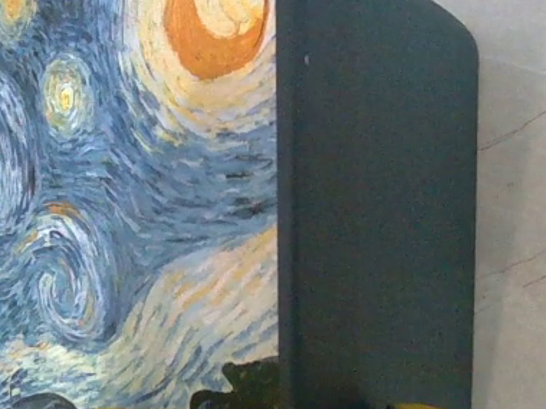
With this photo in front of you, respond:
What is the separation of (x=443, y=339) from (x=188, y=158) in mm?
65

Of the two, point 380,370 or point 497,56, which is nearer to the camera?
point 380,370

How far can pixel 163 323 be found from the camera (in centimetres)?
8.4

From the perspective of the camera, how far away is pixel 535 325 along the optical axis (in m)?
0.122

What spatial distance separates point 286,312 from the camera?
0.070 m

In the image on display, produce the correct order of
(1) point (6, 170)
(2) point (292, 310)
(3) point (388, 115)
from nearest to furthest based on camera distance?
(2) point (292, 310)
(3) point (388, 115)
(1) point (6, 170)

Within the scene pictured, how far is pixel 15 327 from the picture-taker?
0.367ft

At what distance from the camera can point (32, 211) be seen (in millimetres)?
106

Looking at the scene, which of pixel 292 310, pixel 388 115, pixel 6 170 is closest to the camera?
pixel 292 310

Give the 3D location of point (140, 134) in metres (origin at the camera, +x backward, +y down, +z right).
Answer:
(-0.086, -0.011, -0.020)

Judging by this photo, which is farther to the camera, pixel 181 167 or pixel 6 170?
pixel 6 170

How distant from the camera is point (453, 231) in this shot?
0.116 metres

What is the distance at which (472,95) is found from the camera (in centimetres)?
12.5

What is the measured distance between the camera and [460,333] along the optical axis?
12.0cm

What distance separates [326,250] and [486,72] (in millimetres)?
75

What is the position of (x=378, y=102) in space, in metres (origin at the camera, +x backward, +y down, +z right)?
(-0.088, -0.016, 0.016)

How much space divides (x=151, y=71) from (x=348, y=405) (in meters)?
0.056

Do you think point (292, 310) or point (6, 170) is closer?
point (292, 310)

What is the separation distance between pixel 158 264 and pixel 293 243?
0.081ft

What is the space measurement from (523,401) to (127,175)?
98mm

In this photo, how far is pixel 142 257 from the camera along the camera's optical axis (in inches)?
3.39

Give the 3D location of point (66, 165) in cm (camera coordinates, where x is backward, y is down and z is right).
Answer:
(-9.8, -0.7, -3.6)

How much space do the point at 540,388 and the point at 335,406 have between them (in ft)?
0.222
